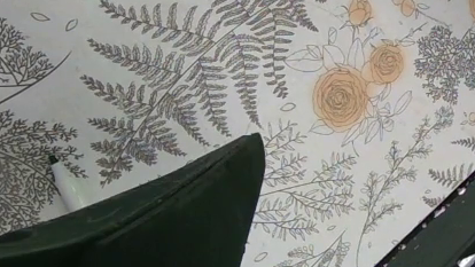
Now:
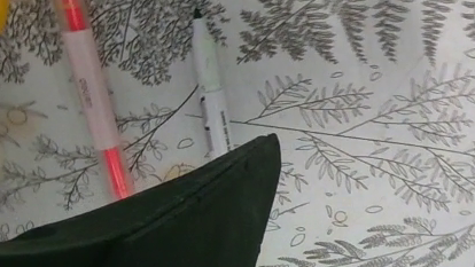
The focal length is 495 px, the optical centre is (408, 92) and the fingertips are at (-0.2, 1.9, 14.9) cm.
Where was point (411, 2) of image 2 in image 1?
[226, 88]
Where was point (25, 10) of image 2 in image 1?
out of view
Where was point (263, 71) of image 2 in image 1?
[127, 184]
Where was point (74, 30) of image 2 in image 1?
out of view
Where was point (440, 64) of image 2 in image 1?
[265, 125]
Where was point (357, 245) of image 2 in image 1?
out of view
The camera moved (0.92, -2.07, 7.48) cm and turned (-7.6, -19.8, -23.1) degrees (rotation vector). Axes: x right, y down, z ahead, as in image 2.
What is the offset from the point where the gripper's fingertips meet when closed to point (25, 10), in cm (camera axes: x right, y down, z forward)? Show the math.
In image 1: out of view, so can't triangulate
Estimated depth ≈ 18.1 cm
Right of the camera ≈ -14.2 cm
Down from the camera ≈ -3.0 cm
From the fingertips = (right, down, depth) - fingertips = (-14.2, -3.0, 18.1) - (-0.2, 1.9, 14.9) = (-14.0, -4.9, 3.2) cm
If I closed now, would that point be between the fingertips? no
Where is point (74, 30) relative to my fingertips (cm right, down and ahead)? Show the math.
In image 1: out of view, so can't triangulate
Estimated depth ≈ 18.0 cm
Right of the camera ≈ -12.3 cm
Down from the camera ≈ -2.3 cm
From the fingertips = (right, down, depth) - fingertips = (-12.3, -2.3, 18.0) - (-0.2, 1.9, 14.9) = (-12.1, -4.2, 3.1) cm
If I closed now, would that point be between the fingertips? no
